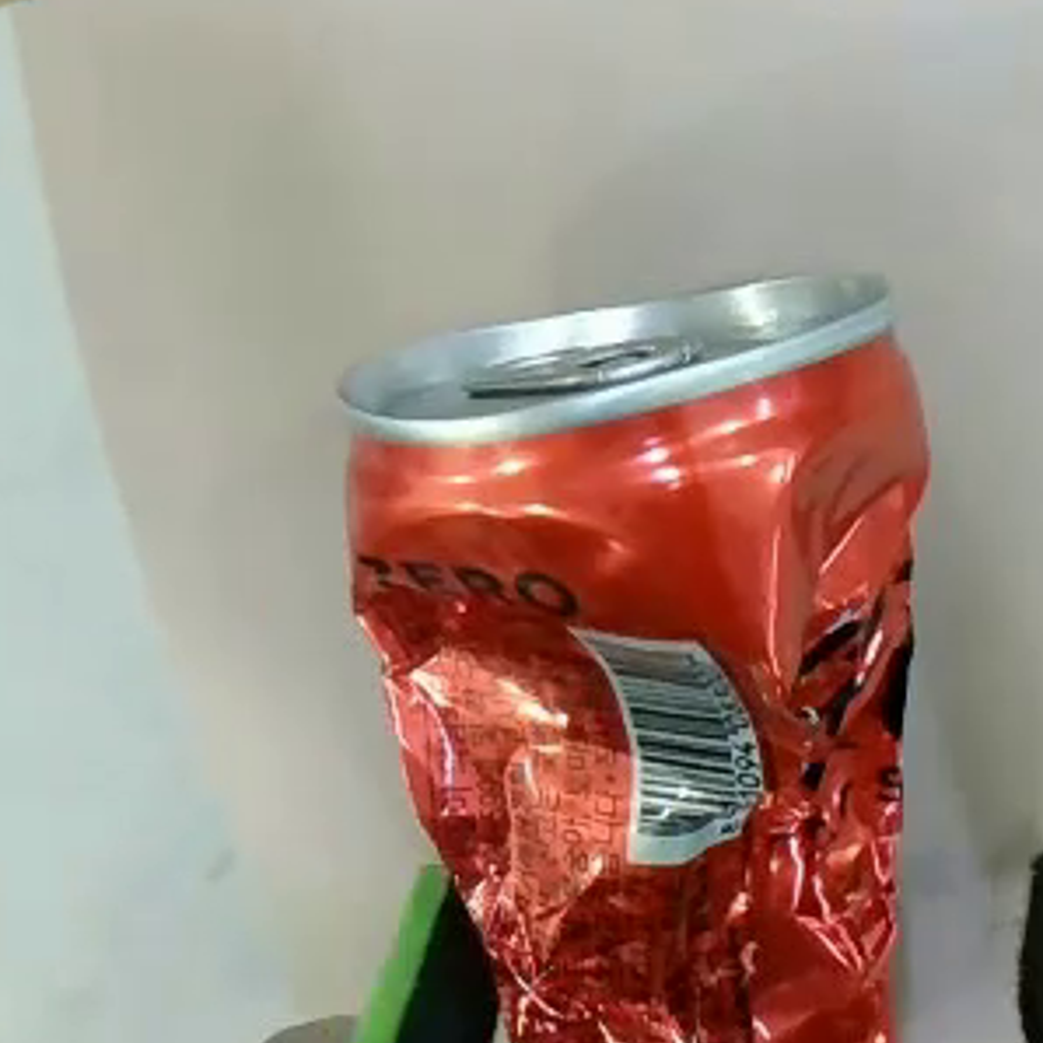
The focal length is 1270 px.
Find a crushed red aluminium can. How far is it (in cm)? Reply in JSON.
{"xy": [649, 848], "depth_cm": 11.4}
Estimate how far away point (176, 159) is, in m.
0.132
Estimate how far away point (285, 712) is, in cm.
15.6
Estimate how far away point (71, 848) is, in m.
1.234
